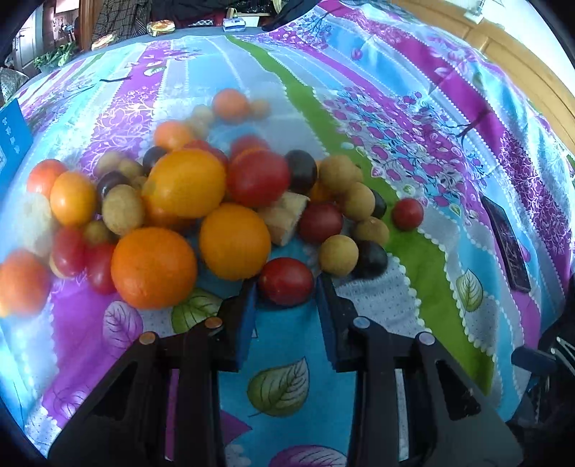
Range to the red tomato located at (x=285, y=281)? No need to be exact. -> about 4 in
How far does the camera sit from pixel (x=260, y=293)? No need to be exact. -> about 4 in
nearer the camera? pixel (x=168, y=245) or pixel (x=375, y=168) -> pixel (x=168, y=245)
I'd like the distance from the camera to pixel (x=404, y=250). No need to be exact. -> about 6 in
camera to pixel (x=160, y=314) distance pls
No need to be exact. -> about 4 in
Compute the depth of pixel (x=218, y=271) in camera coordinates. No need to be exact. -> about 4 in
